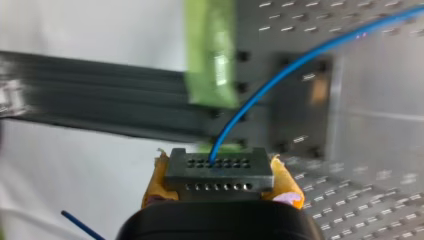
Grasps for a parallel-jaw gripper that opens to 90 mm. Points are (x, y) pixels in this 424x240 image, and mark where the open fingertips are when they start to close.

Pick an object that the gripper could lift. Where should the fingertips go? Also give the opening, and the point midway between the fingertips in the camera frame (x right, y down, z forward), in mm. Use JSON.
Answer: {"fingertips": [[244, 73], [280, 109]], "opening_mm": 40, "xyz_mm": [39, -30, 240]}

